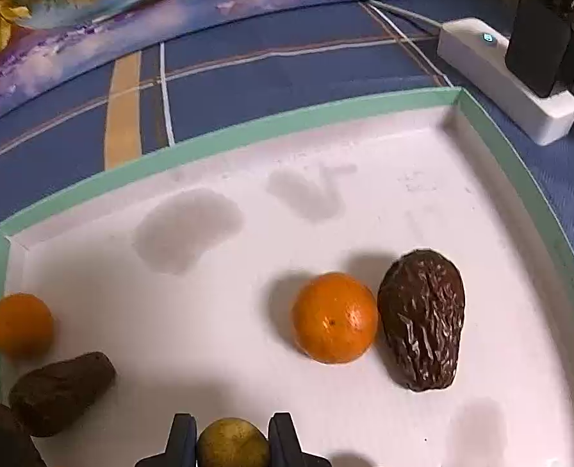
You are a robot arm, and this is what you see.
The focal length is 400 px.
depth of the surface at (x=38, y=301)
~17.0 centimeters.
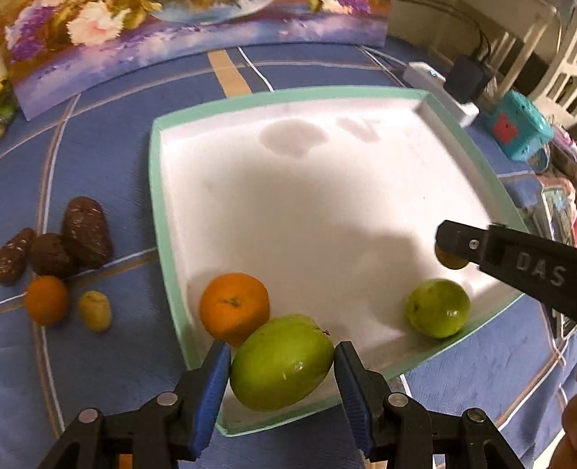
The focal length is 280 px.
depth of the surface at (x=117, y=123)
~23.1 centimeters.
